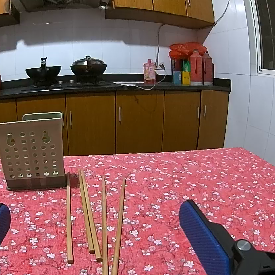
Could you figure out which of the point at column 45, row 266 and the beige perforated utensil holder at column 32, row 155 is farther away?

The beige perforated utensil holder at column 32, row 155.

please estimate depth for the red floral tablecloth at column 211, row 191

It's about 40 centimeters away.

What's the camera depth reading for the point at column 160, row 179?

It's about 45 centimeters away.

Checking: how far is the point at column 160, row 179 from the red floral tablecloth at column 211, row 191?

Somewhere around 12 centimeters.

Check: the point at column 238, row 145 nearer than 300 centimeters to camera?

yes

Depth of the point at column 156, row 79 from the viewer?

219 centimeters.

Which one's further back, the point at column 18, row 54 or the point at column 191, row 32?

The point at column 191, row 32, by depth.

